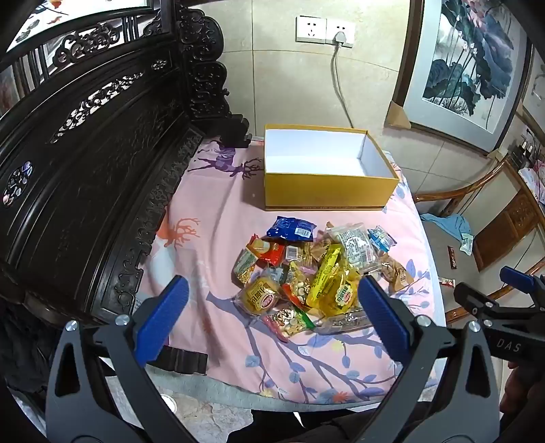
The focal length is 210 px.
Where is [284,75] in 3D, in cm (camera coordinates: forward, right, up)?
(55.2, 4.2, 44.6)

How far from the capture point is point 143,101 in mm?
359

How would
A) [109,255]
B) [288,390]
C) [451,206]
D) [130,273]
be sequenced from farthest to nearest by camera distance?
[451,206] > [130,273] > [109,255] > [288,390]

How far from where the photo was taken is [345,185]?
45.0cm

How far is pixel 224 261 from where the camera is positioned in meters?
0.436

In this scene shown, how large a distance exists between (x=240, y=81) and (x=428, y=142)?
0.767 metres

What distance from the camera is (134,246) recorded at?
14.04 inches

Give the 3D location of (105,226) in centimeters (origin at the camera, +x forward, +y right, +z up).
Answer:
(29.8, -30.9, -1.7)

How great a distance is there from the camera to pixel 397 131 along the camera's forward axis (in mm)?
649

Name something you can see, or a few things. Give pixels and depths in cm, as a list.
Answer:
- yellow box (327,191): 46.5 cm
- pink floral cloth (211,245): 45.6 cm
- blue packet (291,228): 41.2 cm
- yellow packet (329,283): 36.8 cm

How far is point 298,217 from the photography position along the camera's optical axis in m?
0.510

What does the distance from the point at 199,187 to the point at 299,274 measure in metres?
0.379

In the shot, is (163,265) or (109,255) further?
(163,265)

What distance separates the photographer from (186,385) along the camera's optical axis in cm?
26.5

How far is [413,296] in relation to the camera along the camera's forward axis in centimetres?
37.1

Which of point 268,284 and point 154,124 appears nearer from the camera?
point 268,284

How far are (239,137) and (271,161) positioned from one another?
5.56 inches

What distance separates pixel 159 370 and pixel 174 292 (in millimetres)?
353
